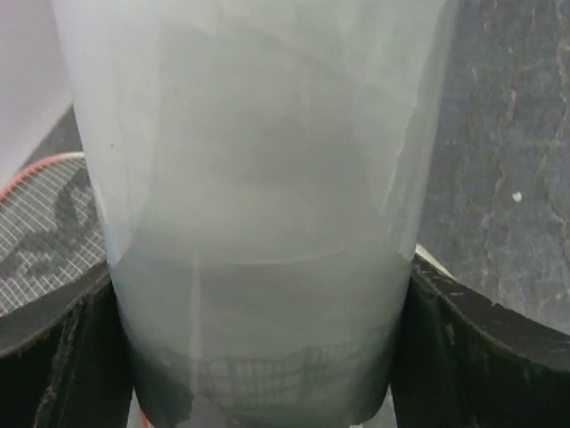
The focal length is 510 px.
Operator: In this picture, how far from the camera is pixel (540,86)?
Robot: 42.7 cm
Operator: Depth comparison between pixel (568,221) and pixel (137,89): which is farther?
Robot: pixel (568,221)
Operator: Measured from the camera, is pixel (238,106) farther than pixel (145,269)?
Robot: no
